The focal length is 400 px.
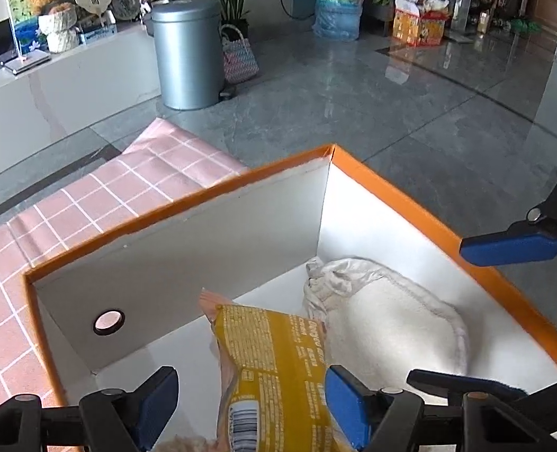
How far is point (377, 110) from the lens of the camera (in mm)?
1440

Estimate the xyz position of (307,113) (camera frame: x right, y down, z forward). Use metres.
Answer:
(0.108, -0.407, 1.384)

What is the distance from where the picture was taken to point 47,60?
3.662 feet

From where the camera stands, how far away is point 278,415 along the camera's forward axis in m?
0.173

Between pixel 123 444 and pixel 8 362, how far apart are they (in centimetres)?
26.4

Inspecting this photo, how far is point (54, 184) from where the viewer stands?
1.093 meters

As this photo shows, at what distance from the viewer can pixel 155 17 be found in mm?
1174

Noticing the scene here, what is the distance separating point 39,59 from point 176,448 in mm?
1423

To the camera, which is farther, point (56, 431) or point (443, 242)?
point (443, 242)

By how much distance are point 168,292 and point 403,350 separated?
15.2cm

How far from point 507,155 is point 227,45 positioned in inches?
45.29

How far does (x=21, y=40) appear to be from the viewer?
1.129 metres

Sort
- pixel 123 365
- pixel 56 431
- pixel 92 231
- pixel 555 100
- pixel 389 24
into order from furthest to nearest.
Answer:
pixel 389 24
pixel 555 100
pixel 92 231
pixel 123 365
pixel 56 431

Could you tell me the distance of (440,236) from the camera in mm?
209

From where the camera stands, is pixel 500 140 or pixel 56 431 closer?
pixel 56 431

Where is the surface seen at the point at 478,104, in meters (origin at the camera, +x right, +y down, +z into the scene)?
(0.940, -0.599, 1.629)

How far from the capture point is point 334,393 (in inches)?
4.58

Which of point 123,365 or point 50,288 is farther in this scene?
point 123,365

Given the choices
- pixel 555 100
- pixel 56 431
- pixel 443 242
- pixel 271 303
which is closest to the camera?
pixel 56 431

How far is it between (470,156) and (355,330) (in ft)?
4.034

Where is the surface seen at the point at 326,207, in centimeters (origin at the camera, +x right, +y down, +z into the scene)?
(3.5, -1.4, 29.1)

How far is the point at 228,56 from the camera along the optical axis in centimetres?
147.3

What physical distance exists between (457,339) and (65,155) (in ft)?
4.406
